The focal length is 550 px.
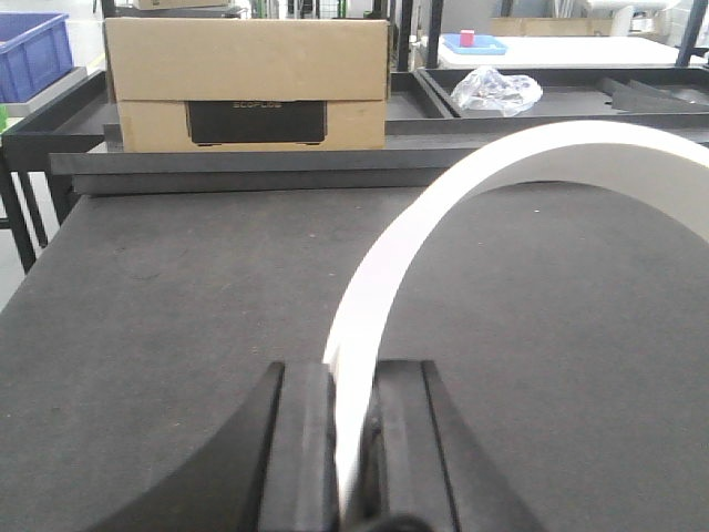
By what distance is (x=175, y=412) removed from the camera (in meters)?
0.563

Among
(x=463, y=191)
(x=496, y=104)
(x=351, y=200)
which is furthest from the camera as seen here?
(x=496, y=104)

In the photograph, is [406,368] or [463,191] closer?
[406,368]

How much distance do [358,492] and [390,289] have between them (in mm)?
40

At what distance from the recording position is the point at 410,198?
0.996m

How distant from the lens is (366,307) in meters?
0.109

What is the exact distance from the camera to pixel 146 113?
96.8 cm

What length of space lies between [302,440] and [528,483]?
45.0 centimetres

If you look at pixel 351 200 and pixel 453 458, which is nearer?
pixel 453 458

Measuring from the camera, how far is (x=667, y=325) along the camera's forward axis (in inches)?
27.54

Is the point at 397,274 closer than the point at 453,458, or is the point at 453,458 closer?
the point at 453,458

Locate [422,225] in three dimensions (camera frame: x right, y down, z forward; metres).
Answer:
(0.018, -0.004, 0.122)

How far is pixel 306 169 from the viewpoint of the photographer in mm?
1015

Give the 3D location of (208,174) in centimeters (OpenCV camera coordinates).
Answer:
(-24.2, -12.6, 100.7)

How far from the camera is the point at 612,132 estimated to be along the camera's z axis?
0.478ft

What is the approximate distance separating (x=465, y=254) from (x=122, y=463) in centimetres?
49.4

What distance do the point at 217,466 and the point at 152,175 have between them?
0.985 meters

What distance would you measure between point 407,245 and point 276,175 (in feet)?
3.035

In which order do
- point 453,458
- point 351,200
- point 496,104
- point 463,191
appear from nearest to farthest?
point 453,458 → point 463,191 → point 351,200 → point 496,104

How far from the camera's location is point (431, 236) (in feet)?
2.578

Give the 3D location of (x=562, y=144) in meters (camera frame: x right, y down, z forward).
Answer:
(0.057, -0.025, 0.140)

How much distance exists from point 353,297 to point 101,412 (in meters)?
0.535

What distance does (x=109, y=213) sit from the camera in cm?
97.7
